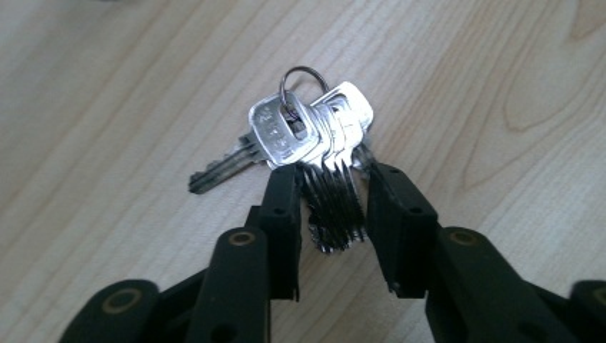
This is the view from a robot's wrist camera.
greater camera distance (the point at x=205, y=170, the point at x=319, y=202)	the point at x=205, y=170
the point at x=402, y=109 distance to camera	5 inches
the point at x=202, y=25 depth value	5 inches
